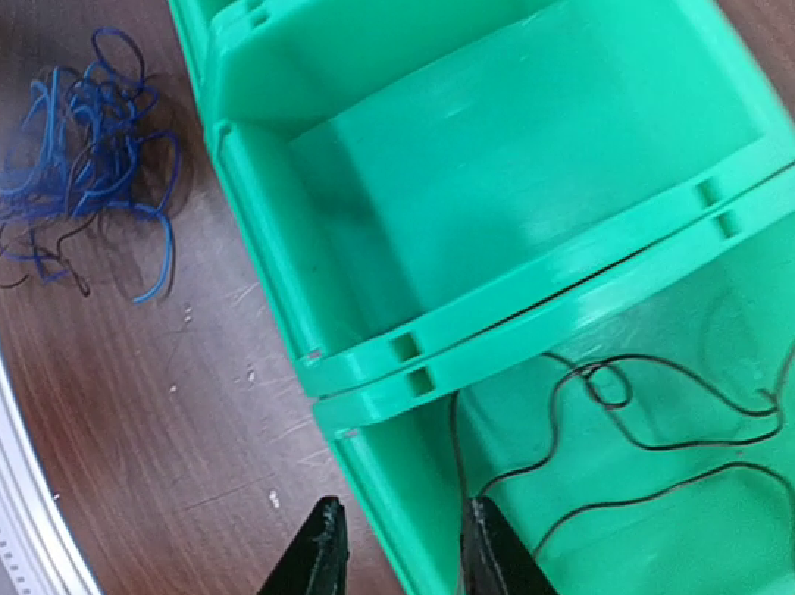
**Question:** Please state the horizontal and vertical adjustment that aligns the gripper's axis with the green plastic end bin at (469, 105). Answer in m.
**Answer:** right by 0.029m; up by 0.063m

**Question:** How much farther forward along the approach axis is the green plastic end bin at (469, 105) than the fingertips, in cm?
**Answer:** approx. 15.0cm

